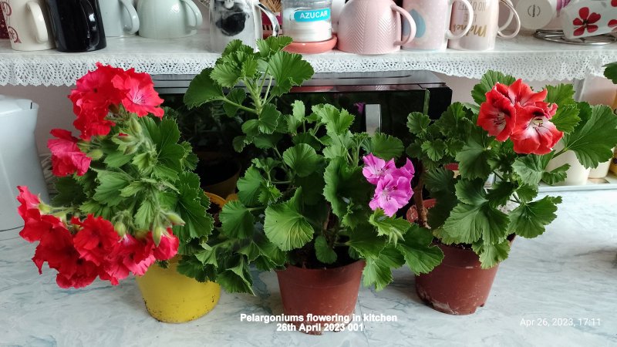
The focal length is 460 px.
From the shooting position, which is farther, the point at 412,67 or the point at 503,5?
the point at 503,5

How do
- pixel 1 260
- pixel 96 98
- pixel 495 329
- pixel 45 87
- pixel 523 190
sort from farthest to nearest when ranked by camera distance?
pixel 45 87 > pixel 1 260 > pixel 495 329 > pixel 523 190 > pixel 96 98

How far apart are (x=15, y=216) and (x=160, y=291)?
19.6 inches

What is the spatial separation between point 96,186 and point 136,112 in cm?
15

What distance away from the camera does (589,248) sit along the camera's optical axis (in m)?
1.03

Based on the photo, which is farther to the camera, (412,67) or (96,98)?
(412,67)

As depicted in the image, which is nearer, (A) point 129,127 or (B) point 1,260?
(A) point 129,127

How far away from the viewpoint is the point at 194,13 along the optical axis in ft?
3.47

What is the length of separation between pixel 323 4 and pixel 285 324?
619 millimetres

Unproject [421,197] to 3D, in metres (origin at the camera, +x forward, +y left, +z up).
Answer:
(0.87, -0.21, -0.04)

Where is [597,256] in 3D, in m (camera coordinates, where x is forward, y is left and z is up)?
(1.00, -0.62, -0.18)

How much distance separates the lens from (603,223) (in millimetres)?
1107

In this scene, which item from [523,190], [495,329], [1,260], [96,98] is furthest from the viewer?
[1,260]

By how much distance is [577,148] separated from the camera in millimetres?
723

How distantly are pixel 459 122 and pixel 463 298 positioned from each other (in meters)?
0.33

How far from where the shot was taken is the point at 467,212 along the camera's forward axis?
0.70 m

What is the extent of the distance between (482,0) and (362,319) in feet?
2.19

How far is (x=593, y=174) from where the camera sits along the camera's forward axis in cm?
127

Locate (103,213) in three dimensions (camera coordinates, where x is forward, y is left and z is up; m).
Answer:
(0.61, 0.27, -0.05)

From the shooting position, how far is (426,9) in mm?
911

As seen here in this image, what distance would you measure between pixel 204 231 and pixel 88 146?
187mm

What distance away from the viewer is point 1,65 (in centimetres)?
93

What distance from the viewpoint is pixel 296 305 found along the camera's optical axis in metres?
0.80
